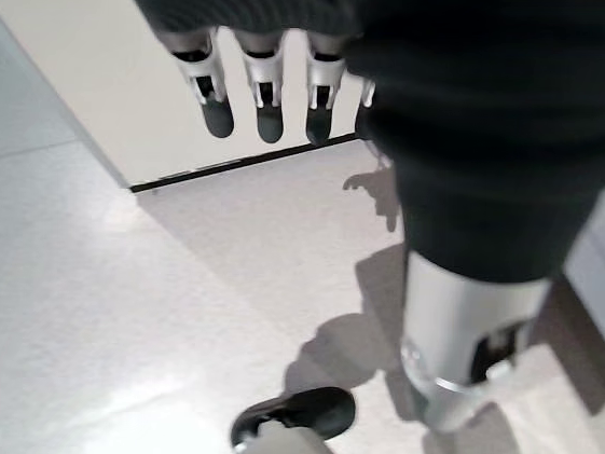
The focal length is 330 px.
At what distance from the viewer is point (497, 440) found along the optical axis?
46.7 centimetres

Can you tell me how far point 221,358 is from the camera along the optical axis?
0.48m

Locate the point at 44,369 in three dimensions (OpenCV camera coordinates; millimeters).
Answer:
(-380, 210, 469)

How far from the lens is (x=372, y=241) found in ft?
1.90

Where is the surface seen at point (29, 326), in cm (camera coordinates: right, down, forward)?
(-41.9, 15.3, 49.2)

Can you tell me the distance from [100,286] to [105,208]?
0.462 ft

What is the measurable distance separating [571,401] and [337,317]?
36.8 centimetres

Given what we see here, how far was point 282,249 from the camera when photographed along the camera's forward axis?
0.56 m

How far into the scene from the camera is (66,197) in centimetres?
58.5

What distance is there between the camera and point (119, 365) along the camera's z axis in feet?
1.55

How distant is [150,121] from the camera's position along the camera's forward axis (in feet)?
1.49

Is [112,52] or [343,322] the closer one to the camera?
[112,52]

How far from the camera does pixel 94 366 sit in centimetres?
47.0

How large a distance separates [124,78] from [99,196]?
272 millimetres

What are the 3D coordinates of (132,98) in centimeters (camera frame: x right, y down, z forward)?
(-21.1, -15.8, 41.9)

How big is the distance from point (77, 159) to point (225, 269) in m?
0.36

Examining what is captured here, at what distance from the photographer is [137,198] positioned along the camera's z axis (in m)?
0.58

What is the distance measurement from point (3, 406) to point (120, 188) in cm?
35.9

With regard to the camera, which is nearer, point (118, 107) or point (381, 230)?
point (118, 107)

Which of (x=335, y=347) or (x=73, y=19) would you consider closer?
(x=73, y=19)

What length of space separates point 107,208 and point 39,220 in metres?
0.12
